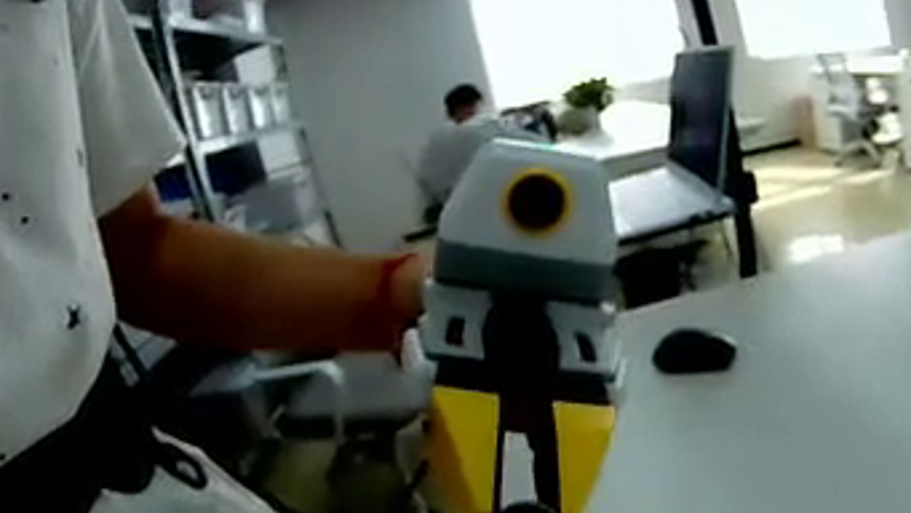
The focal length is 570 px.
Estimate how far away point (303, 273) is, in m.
0.361
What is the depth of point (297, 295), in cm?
35.7
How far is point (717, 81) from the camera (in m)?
0.849
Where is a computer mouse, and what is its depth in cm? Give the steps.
Pixel: (685, 351)
Edge pixels: (655, 351), (736, 351)
Size in the image = 736 - 655 = 81 px
True size ≈ 9.6 cm
Distance = focal length × true size / size in the image = 570 × 9.6 / 81 = 67.6 cm
